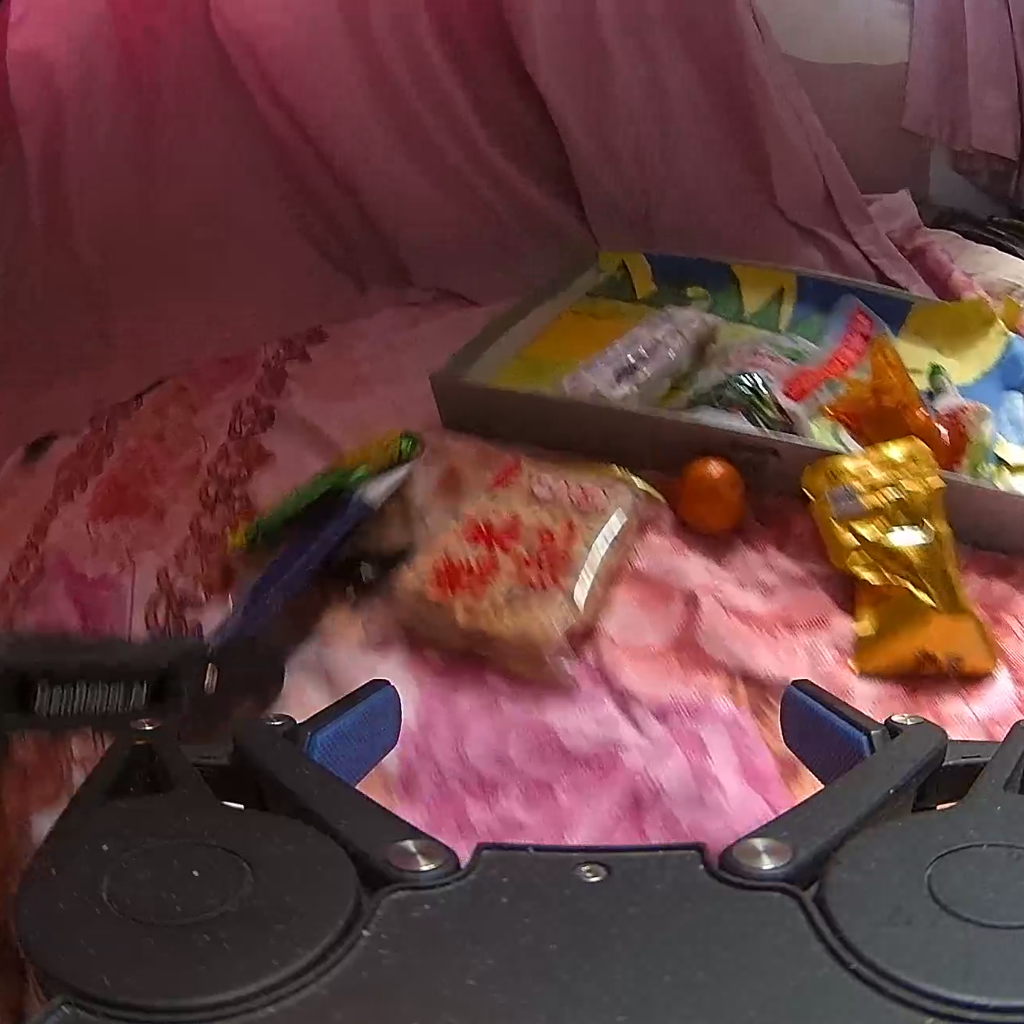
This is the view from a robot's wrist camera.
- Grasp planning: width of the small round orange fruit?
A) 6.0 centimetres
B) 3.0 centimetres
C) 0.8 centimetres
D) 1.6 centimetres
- B)
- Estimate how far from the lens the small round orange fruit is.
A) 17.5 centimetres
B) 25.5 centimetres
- B)
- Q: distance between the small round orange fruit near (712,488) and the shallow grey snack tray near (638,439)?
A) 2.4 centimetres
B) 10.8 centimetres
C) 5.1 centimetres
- C)
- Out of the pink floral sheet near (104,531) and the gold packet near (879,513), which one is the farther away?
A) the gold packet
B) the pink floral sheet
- B)
